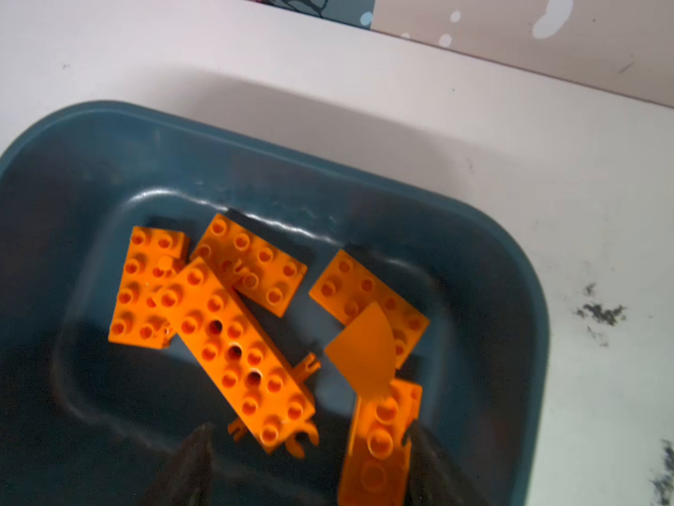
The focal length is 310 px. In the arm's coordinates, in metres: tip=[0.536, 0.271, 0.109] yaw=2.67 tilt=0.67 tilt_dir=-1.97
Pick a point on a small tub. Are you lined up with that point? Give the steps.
Small tub: at (15, 150)
Going straight down, the gripper lands at: (318, 389)
Offset right in the picture ≈ -0.131 m
Offset up in the picture ≈ 0.104 m
Picture right, in the arm's axes = (cos(yaw), sin(yaw)) = (cos(2.67), sin(2.67)) = (-0.891, 0.454)
Picture up, in the arm's axes = (-sin(yaw), cos(yaw)) = (-0.454, -0.891)
Move = offset right × picture right + offset up × picture up = -0.131 × (-0.891, 0.454) + 0.104 × (-0.454, -0.891) = (0.070, -0.152) m
Target = tip + move = (0.536, 0.271) + (0.070, -0.152) = (0.606, 0.119) m
Length of the move = √(0.070² + (-0.152)²) = 0.167 m
Lined up (within 0.02 m)? 0.167 ≥ 0.02, so no
